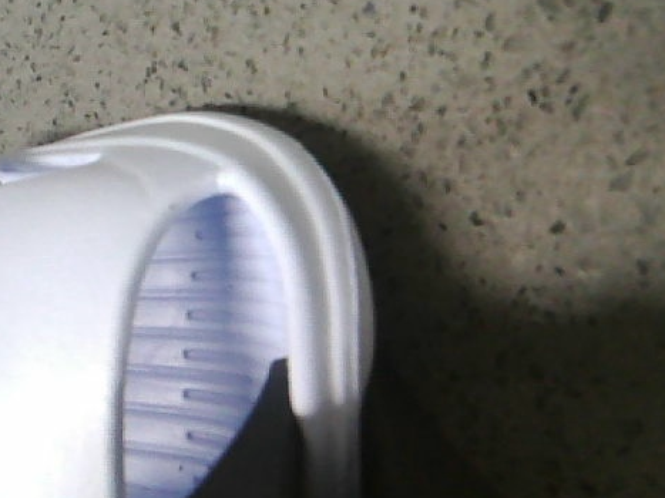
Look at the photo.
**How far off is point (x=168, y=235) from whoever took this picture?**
142 mm.

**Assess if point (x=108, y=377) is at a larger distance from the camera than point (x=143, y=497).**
Nope.

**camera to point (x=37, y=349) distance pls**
122 mm.

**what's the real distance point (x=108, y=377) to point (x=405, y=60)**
76 mm.

